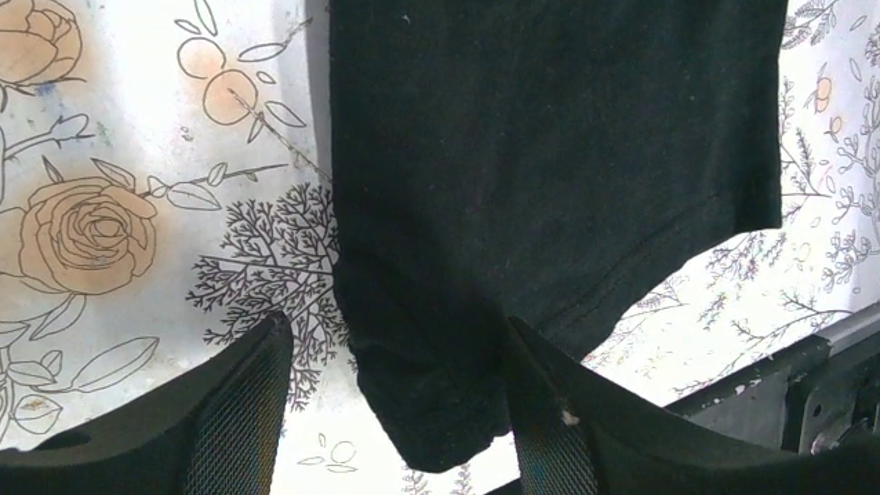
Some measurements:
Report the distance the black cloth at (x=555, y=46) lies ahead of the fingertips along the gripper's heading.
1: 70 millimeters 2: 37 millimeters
1
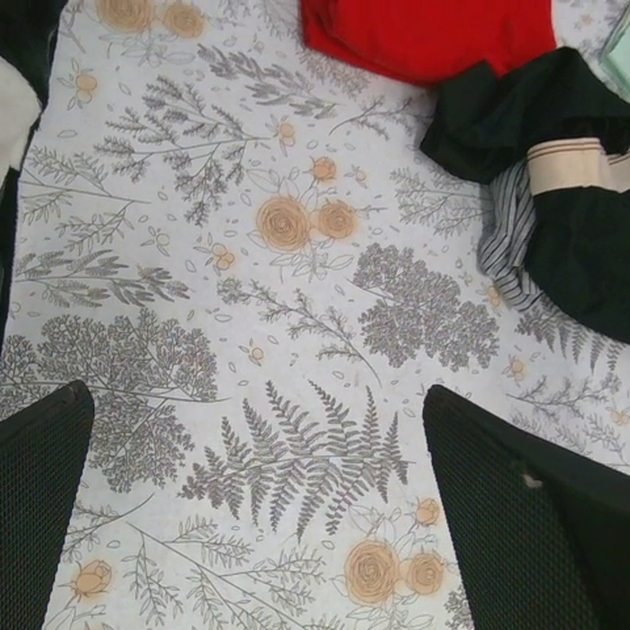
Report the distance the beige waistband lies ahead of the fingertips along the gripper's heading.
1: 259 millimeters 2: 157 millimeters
1
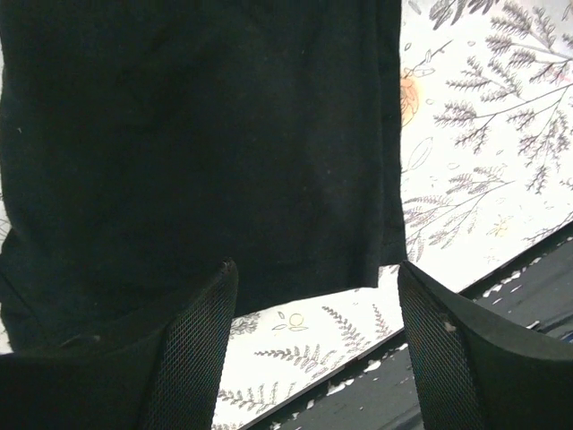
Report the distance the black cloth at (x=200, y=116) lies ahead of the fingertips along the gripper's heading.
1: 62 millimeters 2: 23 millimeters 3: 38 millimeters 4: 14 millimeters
1
